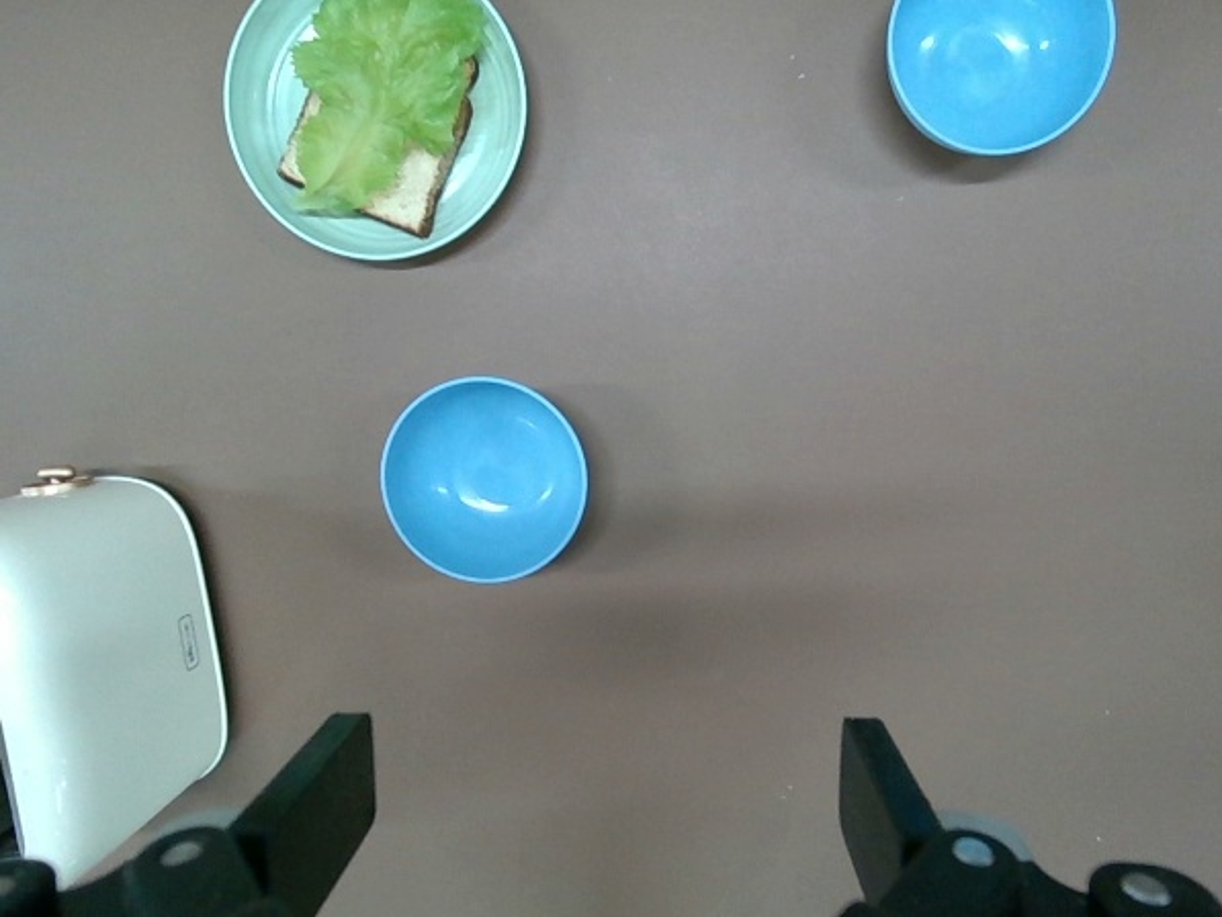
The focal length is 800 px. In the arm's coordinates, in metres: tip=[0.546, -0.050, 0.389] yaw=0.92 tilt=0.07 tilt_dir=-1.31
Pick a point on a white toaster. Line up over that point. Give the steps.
White toaster: at (93, 651)
Going straight down, the gripper lands at: (672, 440)
Error right in the picture ≈ -0.338 m
Error up in the picture ≈ -0.100 m
Picture right, in the arm's axes = (cos(yaw), sin(yaw)) = (cos(0.92), sin(0.92)) = (0.606, 0.796)
Picture up, in the arm's axes = (-sin(yaw), cos(yaw)) = (-0.796, 0.606)
Move = error right × picture right + error up × picture up = -0.338 × (0.606, 0.796) + (-0.100) × (-0.796, 0.606) = (-0.125, -0.330) m
Target = tip + move = (0.546, -0.050) + (-0.125, -0.330) = (0.421, -0.380) m
Distance to move = √((-0.125)² + (-0.330)²) = 0.353 m
Lined up already (within 0.02 m)? 0.353 ≥ 0.02, so no
